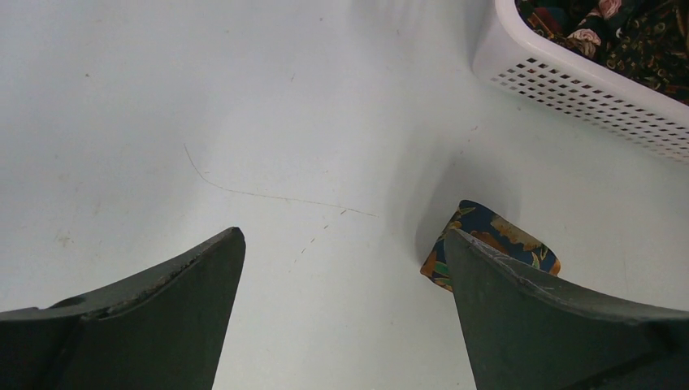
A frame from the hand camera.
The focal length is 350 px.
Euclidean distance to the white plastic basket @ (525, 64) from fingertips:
0.231 m
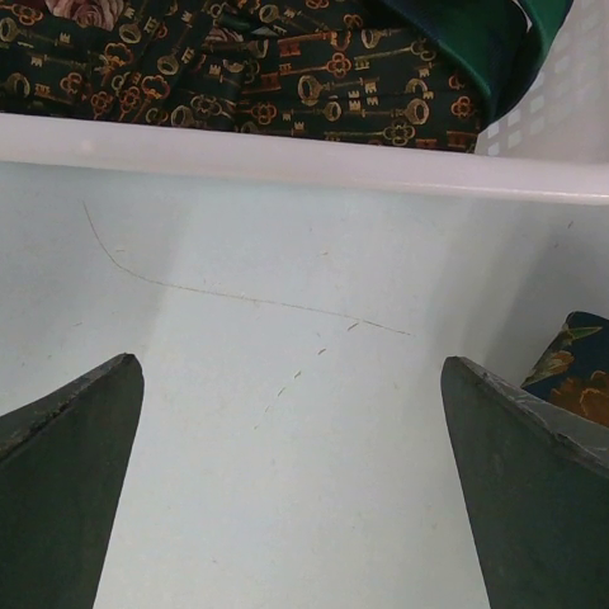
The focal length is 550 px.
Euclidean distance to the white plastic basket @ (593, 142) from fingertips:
0.145 m
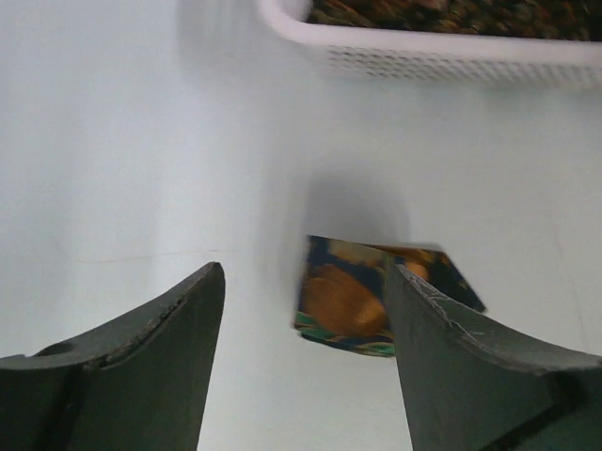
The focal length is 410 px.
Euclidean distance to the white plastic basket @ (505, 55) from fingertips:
0.207 m
